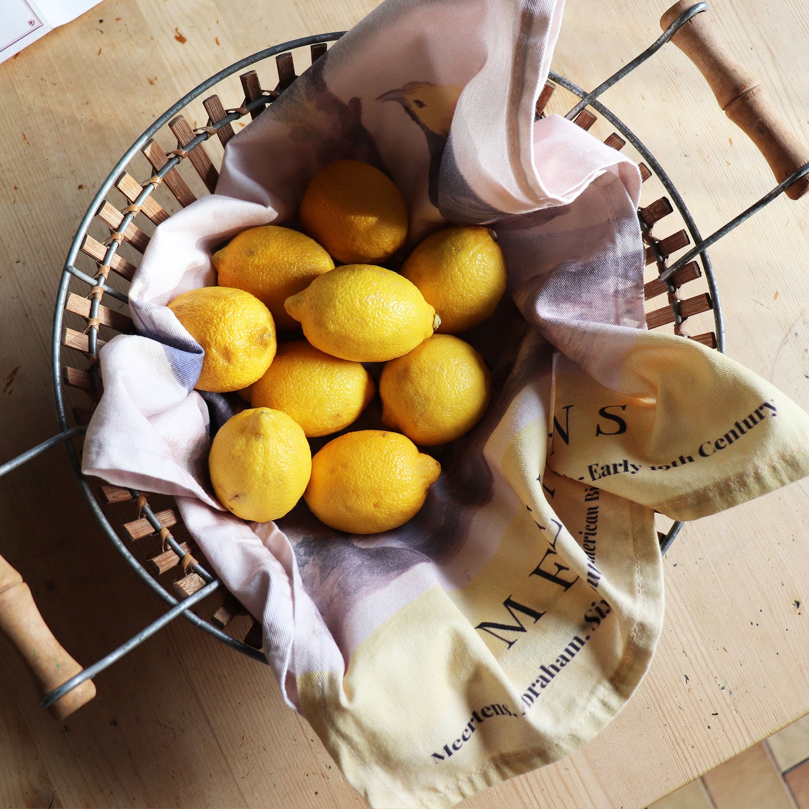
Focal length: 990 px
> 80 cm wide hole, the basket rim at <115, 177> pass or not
Yes
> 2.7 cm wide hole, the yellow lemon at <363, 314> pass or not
No
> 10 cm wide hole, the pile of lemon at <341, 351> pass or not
No
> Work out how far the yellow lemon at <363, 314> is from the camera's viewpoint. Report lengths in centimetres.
52.4 cm
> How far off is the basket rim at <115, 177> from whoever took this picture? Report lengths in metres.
0.535 m
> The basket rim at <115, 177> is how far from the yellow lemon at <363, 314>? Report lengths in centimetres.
15.4 cm
